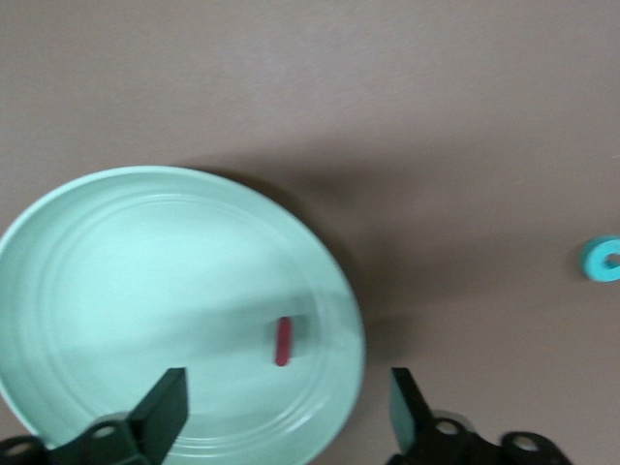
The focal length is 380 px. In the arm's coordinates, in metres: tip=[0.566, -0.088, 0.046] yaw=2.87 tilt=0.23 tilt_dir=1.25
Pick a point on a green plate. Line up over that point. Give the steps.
Green plate: pixel (140, 271)
Where the gripper would land: (295, 324)
Offset right in the image ~ -0.082 m
Offset up in the image ~ 0.030 m
Image right, in the arm's axes = (cos(yaw), sin(yaw)) = (cos(2.87), sin(2.87)) = (-0.963, 0.268)
Image up, in the arm's axes = (-sin(yaw), cos(yaw)) = (-0.268, -0.963)
Move = offset right * image right + offset up * image up = -0.082 * (-0.963, 0.268) + 0.030 * (-0.268, -0.963) = (0.071, -0.051) m
New position = tip + move = (0.566, -0.088) + (0.071, -0.051) = (0.637, -0.139) m
Length of the move = sqrt(0.071**2 + (-0.051)**2) = 0.087 m
Already lined up (within 0.02 m)? 0.087 >= 0.02, so no
